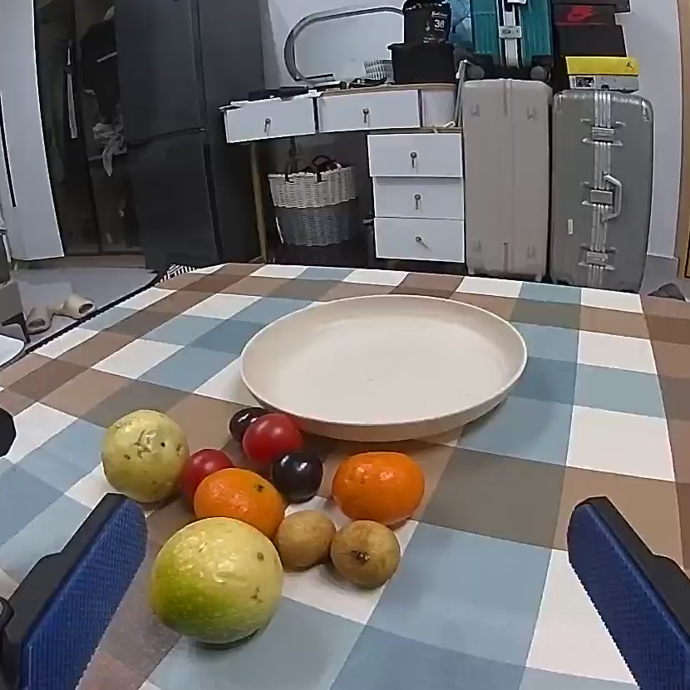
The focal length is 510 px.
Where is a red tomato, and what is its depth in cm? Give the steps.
Pixel: (271, 434)
Edges: (244, 451), (296, 424)
Apparent size = sqrt((296 - 244)^2 + (451 - 424)^2) = 59 px
Actual size: about 3.6 cm
Depth = focal length * actual size / apparent size = 510 * 3.6 / 59 = 31.1 cm
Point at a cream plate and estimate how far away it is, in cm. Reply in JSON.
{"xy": [386, 367], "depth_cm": 42.1}
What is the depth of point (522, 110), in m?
1.68
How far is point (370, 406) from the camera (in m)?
0.37
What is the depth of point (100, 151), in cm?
302.4
